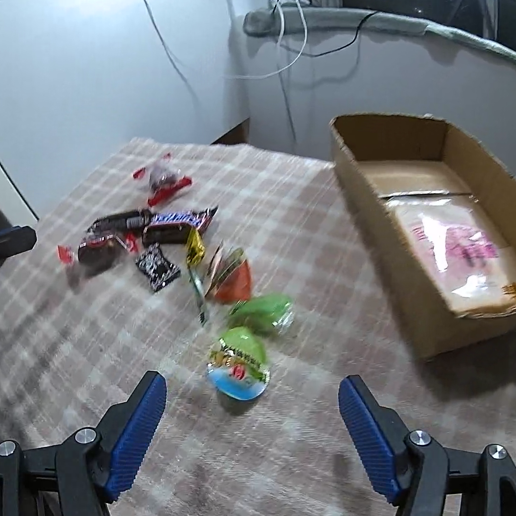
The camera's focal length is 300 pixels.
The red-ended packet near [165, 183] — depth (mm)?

The camera is separated from the red-ended packet near [165, 183] by 299mm.

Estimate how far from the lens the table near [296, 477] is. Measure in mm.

Measured from the camera, the table near [296, 477] is 146mm away.

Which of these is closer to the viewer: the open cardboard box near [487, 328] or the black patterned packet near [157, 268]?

The open cardboard box near [487, 328] and the black patterned packet near [157, 268] differ in depth, and the closer of them is the open cardboard box.

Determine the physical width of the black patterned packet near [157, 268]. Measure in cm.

The breadth of the black patterned packet near [157, 268] is about 2.5cm.

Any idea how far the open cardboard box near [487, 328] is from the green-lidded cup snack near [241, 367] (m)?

The actual distance between the open cardboard box near [487, 328] and the green-lidded cup snack near [241, 367] is close to 0.149m.

